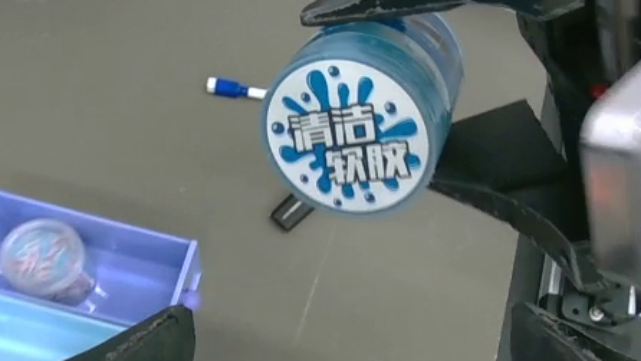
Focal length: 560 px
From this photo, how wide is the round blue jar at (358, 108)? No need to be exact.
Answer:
~3 inches
